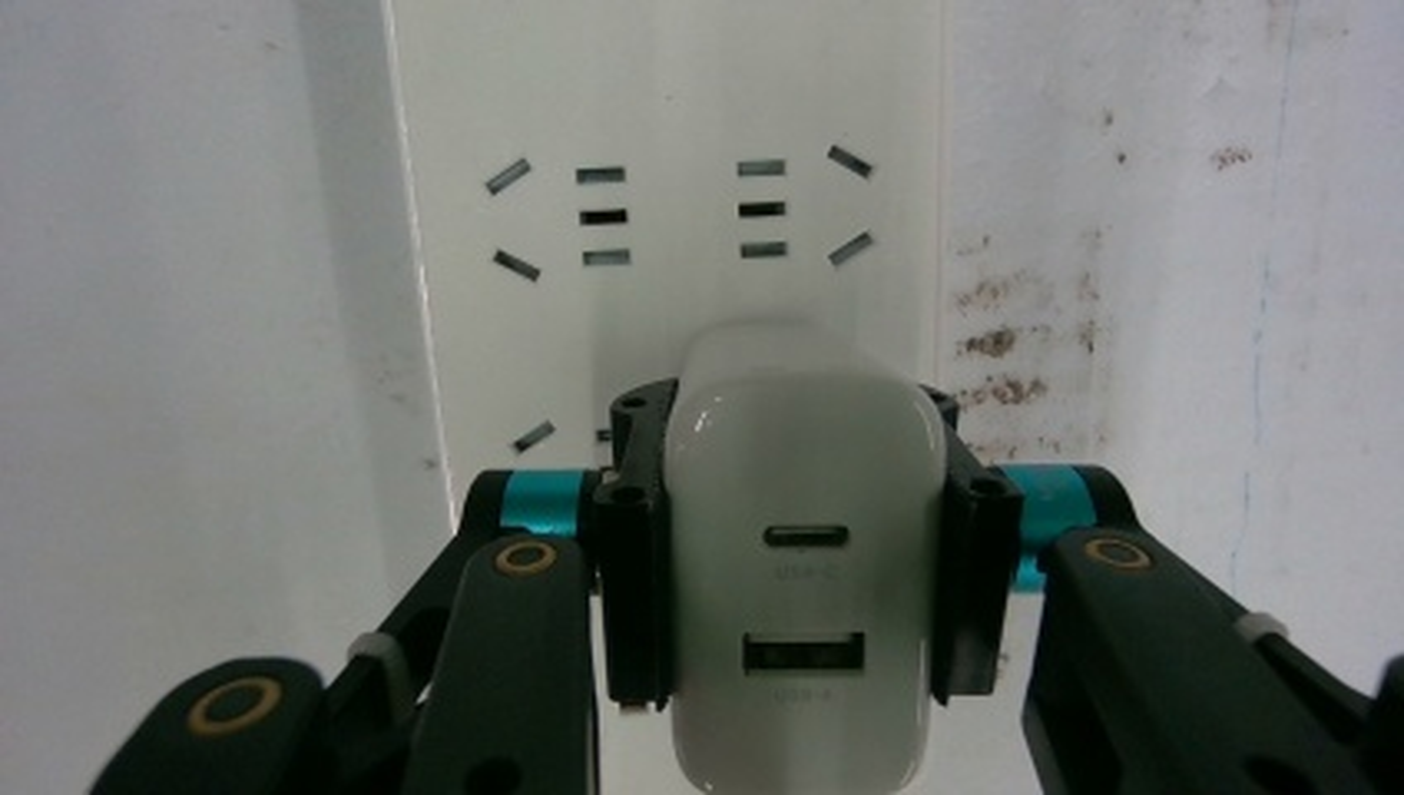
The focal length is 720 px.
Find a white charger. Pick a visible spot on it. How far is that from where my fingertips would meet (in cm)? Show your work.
Where the fingertips would meet: at (758, 438), depth ≈ 11.2 cm
White charger: at (806, 581), depth ≈ 7.9 cm
Ahead = object depth − fingertip depth = 7.9 − 11.2 = -3.3 cm
Right of the fingertips ≈ 0.3 cm
Down from the fingertips ≈ 1.4 cm
Straight-line distance = √(ahead² + right² + down²) = √((-3.3)² + 0.3² + 1.4²) = 3.6 cm
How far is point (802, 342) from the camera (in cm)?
8.7
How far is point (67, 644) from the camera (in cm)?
15.3
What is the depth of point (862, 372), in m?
0.076
